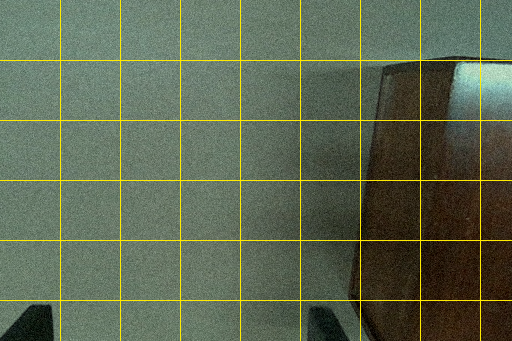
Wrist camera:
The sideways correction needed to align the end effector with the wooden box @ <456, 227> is 25 centimetres right.
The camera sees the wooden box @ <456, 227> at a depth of 42 centimetres.
